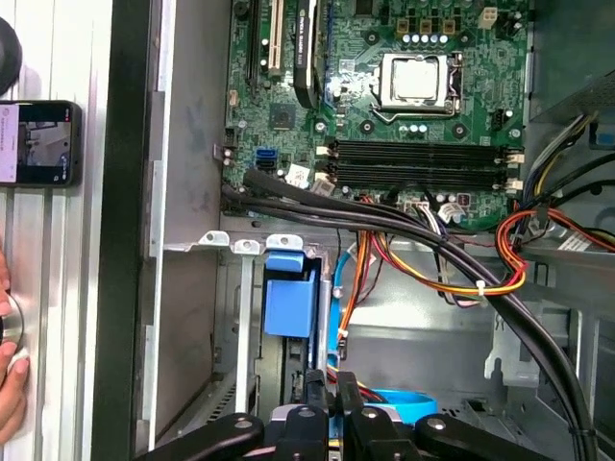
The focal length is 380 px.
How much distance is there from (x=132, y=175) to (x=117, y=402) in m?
0.103

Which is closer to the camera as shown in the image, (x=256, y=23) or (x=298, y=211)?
(x=298, y=211)

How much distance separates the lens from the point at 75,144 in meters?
0.347

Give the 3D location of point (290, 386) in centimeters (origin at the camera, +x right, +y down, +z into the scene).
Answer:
(-0.8, 7.4, 18.5)

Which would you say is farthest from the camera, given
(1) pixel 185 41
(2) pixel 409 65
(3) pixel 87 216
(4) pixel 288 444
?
(3) pixel 87 216

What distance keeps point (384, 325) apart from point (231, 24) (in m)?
0.296

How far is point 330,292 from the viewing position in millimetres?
195

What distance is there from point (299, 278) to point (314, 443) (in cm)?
9.6

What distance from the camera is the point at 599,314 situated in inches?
8.12

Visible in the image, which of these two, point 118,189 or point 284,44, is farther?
point 284,44

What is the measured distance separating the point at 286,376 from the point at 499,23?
32.0cm

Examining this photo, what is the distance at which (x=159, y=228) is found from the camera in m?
0.175

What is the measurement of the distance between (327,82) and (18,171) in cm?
29.7

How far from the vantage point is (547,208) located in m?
0.263

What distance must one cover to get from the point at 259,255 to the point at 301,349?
0.163 ft

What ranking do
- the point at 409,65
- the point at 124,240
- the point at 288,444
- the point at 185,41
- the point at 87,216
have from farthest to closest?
the point at 87,216 > the point at 409,65 > the point at 185,41 > the point at 124,240 > the point at 288,444

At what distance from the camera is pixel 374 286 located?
332mm

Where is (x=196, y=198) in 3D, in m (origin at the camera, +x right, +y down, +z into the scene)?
(-0.081, -0.027, 0.278)

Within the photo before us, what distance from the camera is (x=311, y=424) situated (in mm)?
103

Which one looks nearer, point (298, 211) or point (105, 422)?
point (105, 422)

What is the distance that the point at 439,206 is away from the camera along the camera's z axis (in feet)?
0.976

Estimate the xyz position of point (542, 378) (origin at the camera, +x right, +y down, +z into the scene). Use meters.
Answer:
(0.167, 0.102, 0.268)

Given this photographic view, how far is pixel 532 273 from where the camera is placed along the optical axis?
0.284 m
